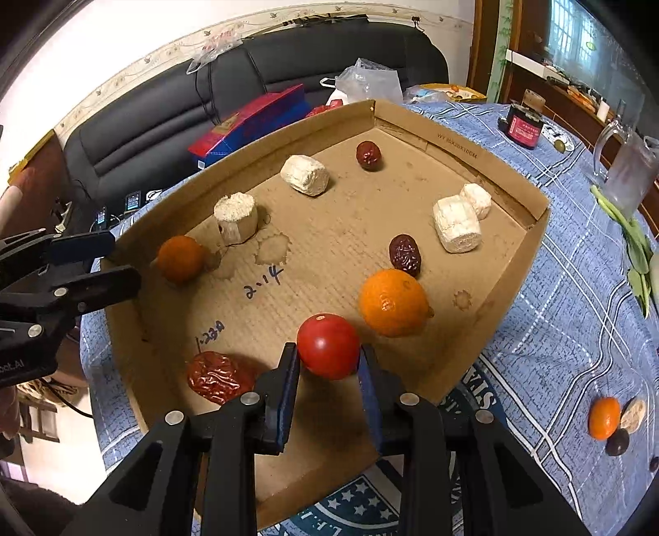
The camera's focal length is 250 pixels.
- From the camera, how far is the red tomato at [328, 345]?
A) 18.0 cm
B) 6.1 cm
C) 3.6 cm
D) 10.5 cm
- D) 10.5 cm
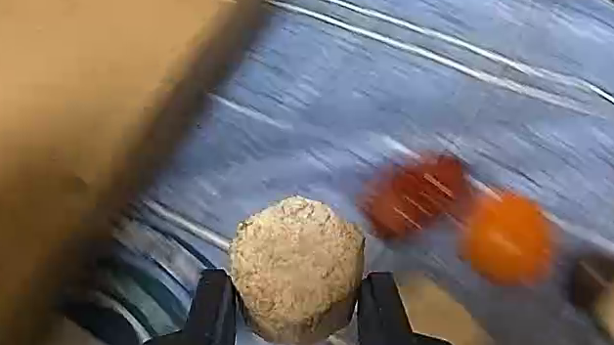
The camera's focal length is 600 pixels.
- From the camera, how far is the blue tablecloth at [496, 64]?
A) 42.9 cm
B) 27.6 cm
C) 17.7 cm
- B) 27.6 cm
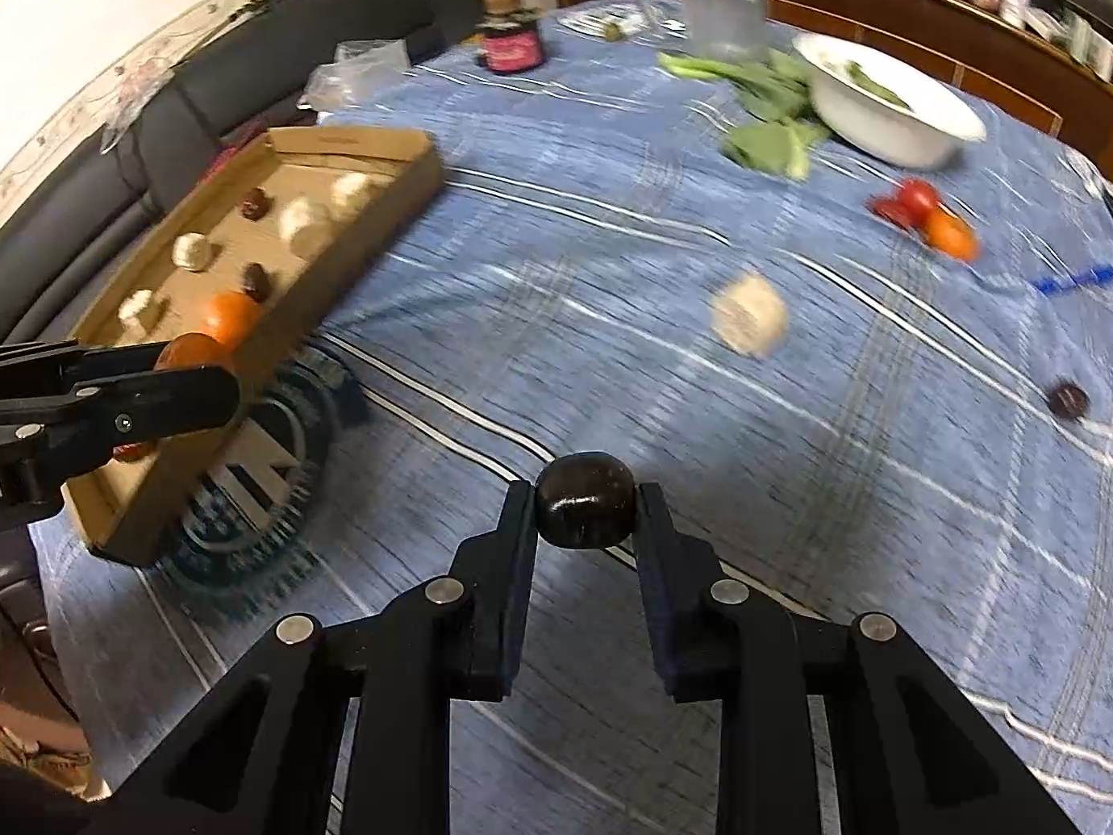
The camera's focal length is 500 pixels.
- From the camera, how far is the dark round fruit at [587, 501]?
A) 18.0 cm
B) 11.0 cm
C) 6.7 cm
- B) 11.0 cm
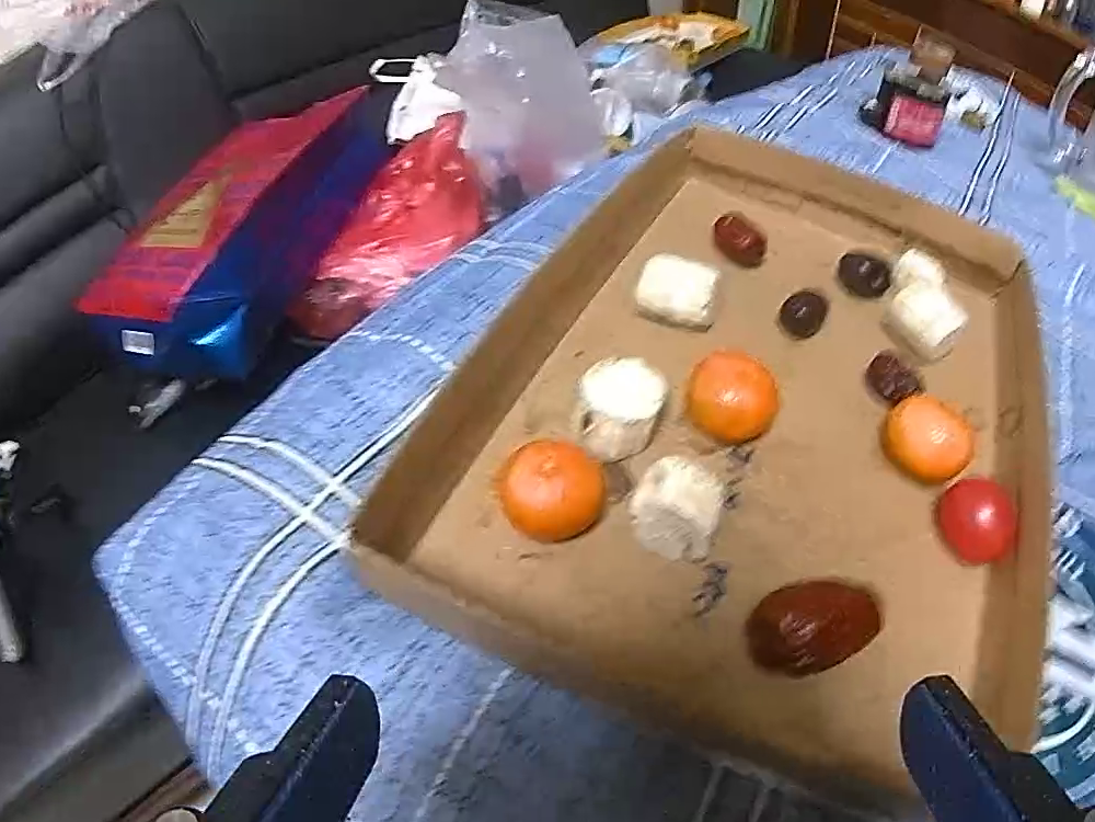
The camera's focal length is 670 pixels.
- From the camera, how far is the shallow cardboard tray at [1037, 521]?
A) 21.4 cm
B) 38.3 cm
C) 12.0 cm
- A) 21.4 cm
